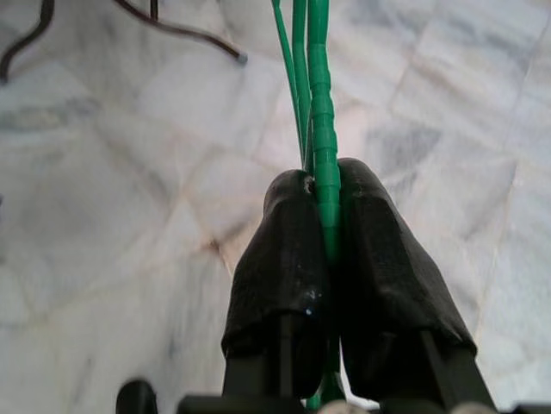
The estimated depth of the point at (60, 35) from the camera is 912 millimeters.
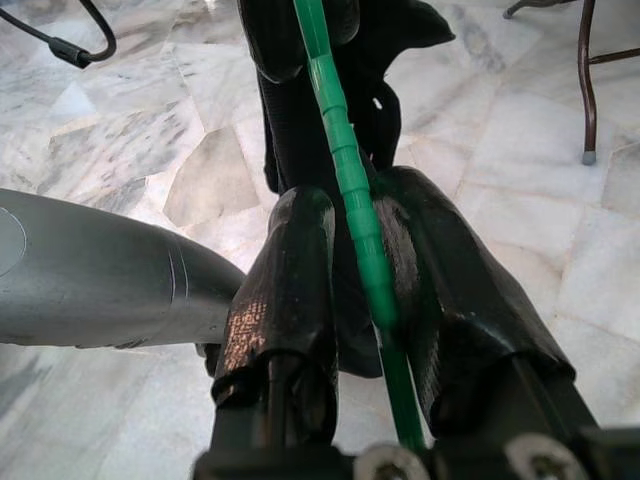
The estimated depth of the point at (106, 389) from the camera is 827 millimeters.
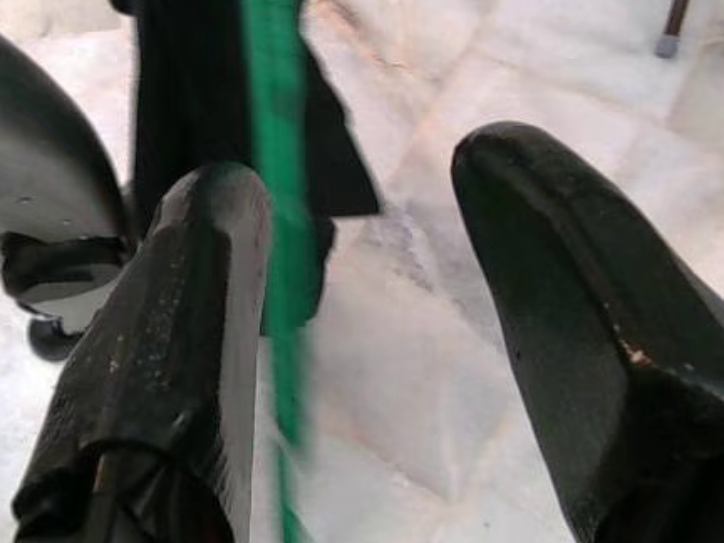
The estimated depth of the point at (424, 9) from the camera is 959 millimeters.
